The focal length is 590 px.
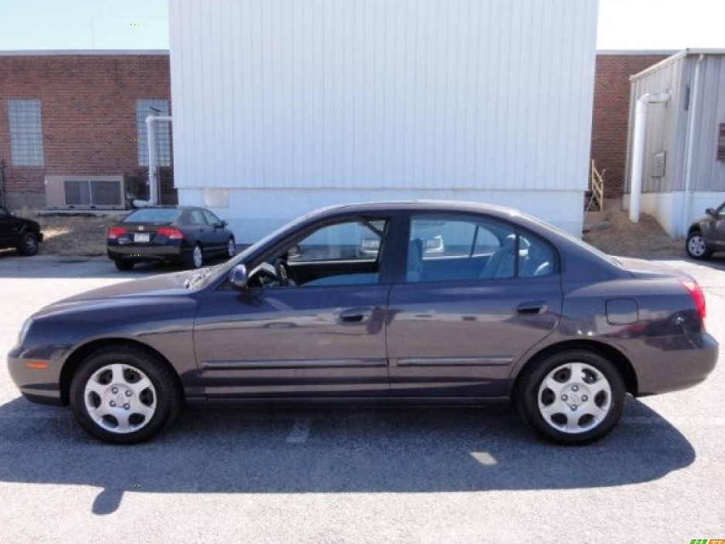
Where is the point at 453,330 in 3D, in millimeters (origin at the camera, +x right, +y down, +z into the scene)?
(555, 357, 3574)

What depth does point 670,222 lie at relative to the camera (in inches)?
659

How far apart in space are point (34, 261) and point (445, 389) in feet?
45.2

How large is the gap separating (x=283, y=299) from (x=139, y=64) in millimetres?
22924

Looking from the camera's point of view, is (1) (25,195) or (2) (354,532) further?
(1) (25,195)

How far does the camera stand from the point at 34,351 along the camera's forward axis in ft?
12.2

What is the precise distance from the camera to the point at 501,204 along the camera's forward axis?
16.9 m

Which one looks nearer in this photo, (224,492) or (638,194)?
(224,492)

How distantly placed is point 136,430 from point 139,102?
2246cm

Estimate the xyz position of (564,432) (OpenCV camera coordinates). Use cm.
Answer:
(125, 100, 363)

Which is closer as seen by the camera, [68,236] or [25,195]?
[68,236]

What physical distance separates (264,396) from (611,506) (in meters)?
2.05

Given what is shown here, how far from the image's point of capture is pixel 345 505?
300cm

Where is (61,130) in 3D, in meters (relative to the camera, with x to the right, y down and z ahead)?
(-11.95, -5.63, 23.75)

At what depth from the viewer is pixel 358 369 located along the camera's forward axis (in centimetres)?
361

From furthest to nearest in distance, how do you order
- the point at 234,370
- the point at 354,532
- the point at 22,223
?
the point at 22,223 > the point at 234,370 > the point at 354,532

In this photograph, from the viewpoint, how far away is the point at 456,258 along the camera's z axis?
3787 millimetres

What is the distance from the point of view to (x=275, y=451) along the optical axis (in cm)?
364

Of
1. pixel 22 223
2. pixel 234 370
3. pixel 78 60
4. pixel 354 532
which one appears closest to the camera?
pixel 354 532

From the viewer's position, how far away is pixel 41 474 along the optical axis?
338 cm

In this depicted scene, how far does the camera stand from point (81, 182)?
2144 centimetres

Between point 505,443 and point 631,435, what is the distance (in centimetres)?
86

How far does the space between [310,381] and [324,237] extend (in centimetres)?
98
